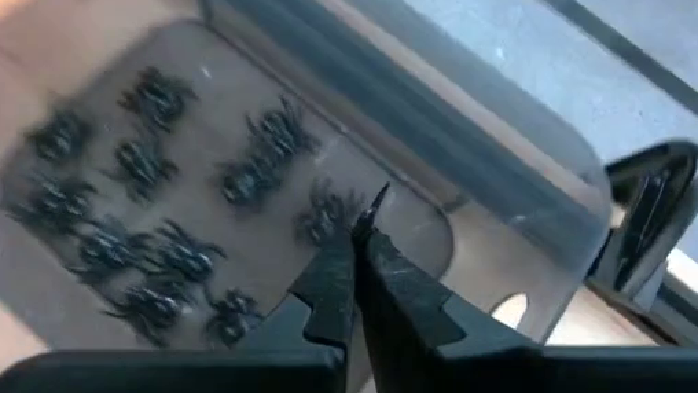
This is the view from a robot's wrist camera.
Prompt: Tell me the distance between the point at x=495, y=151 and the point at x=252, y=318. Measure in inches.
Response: 4.7

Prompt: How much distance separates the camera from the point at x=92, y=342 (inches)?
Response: 6.6

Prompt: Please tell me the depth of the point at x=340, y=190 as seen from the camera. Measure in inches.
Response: 7.7

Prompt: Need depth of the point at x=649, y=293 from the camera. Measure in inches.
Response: 6.6

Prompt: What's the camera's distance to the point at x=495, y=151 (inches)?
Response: 7.3

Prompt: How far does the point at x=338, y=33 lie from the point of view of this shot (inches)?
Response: 7.6

